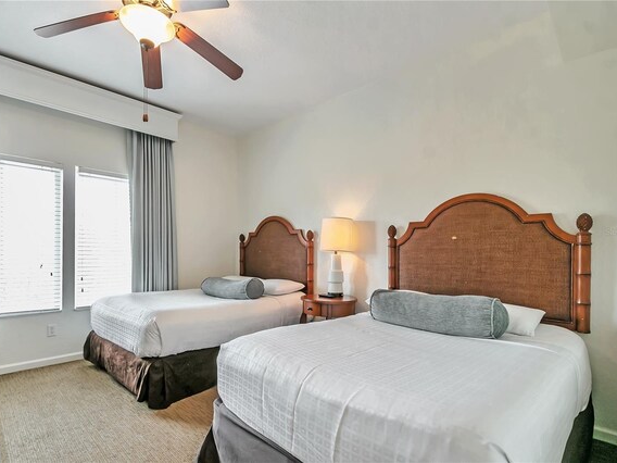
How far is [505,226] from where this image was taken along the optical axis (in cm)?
245

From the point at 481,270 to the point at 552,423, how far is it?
1.45m

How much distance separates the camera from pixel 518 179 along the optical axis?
2.44 meters

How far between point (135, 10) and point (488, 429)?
2.39 meters

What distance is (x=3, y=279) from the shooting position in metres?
2.97

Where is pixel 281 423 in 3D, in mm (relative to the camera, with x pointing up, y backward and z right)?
(-747, -1326, -105)

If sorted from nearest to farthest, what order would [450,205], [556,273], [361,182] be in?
[556,273]
[450,205]
[361,182]

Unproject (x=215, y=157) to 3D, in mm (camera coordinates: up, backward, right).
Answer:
(1016, -4613, -1272)

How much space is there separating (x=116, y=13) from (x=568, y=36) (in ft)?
8.67

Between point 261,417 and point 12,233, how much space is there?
10.1 feet

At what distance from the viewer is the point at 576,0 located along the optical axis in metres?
1.90

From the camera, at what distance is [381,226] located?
10.4 feet

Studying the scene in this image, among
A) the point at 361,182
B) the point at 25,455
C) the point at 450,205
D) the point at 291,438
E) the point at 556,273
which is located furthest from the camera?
the point at 361,182

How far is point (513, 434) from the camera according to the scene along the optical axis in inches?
38.8

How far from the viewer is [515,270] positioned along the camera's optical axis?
238cm

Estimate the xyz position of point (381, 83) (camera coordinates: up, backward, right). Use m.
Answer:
(1.38, -3.21, 0.68)

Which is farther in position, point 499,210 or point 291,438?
point 499,210

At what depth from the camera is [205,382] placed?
2.68 metres

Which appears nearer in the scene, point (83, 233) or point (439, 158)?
point (439, 158)

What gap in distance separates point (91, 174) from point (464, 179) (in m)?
3.58

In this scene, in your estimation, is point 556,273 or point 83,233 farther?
point 83,233

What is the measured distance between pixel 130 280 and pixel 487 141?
371 centimetres

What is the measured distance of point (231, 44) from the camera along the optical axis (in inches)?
102
